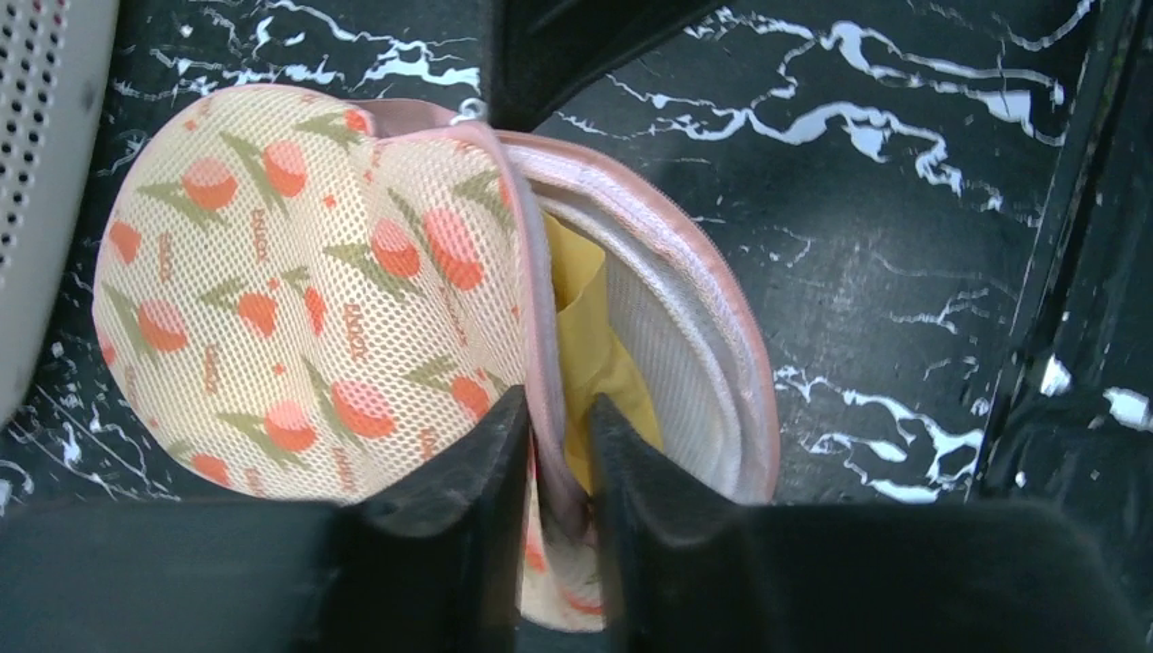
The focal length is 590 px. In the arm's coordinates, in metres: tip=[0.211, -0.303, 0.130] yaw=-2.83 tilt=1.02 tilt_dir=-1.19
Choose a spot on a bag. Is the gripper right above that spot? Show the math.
Bag: at (350, 245)
Spot straight below the gripper: (558, 406)
Error right in the picture ≈ -0.066 m
Error up in the picture ≈ 0.049 m
Picture right, in the arm's axes = (cos(yaw), sin(yaw)) = (cos(-2.83), sin(-2.83)) = (-0.952, -0.307)
Picture up, in the arm's axes = (-sin(yaw), cos(yaw)) = (0.307, -0.952)
Move = error right · picture right + error up · picture up = -0.066 · (-0.952, -0.307) + 0.049 · (0.307, -0.952) = (0.078, -0.026) m
Target = tip + move = (0.211, -0.303) + (0.078, -0.026) = (0.289, -0.329) m
Distance to move = √(0.078² + (-0.026)²) = 0.082 m
Lined up (within 0.02 m)? 0.082 ≥ 0.02, so no
